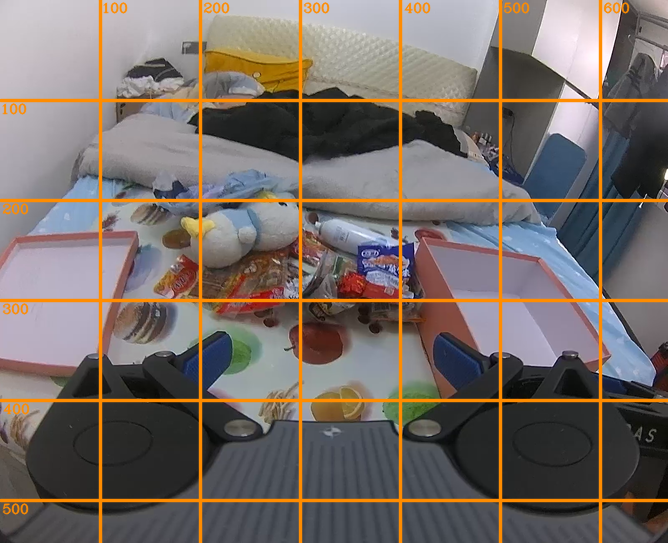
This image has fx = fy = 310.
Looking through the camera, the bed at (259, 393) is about 38.0 cm away.
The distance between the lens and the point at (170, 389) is 7.1 cm.
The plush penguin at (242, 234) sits 51.0 cm from the camera.
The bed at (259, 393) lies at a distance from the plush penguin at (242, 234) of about 26.1 cm.
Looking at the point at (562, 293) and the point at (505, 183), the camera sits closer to the point at (562, 293).
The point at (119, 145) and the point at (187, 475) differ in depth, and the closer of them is the point at (187, 475).
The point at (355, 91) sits 181.4 cm from the camera.
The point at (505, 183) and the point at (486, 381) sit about 107.5 cm from each other.
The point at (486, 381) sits 7.8 cm from the camera.
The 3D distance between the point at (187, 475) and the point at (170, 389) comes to 3.4 cm.
